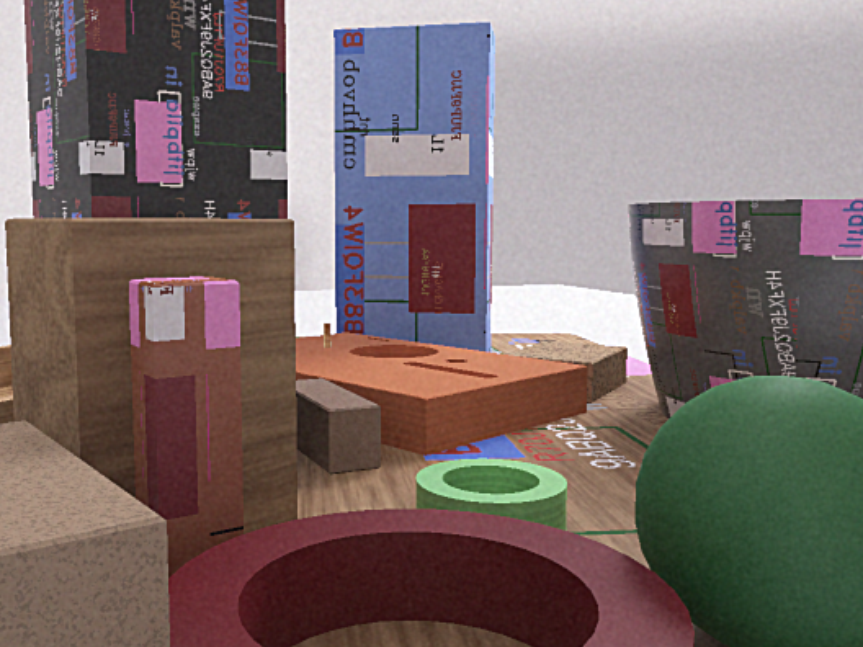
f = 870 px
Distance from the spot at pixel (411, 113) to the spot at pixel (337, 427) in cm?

30.5

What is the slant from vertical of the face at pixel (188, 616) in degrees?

90

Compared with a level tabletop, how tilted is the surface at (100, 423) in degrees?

90

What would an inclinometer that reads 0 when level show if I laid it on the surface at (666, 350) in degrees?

77

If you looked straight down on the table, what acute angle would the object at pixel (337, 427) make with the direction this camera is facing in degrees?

27

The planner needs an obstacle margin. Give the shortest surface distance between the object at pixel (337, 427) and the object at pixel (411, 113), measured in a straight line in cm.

19.2

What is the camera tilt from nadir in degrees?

83

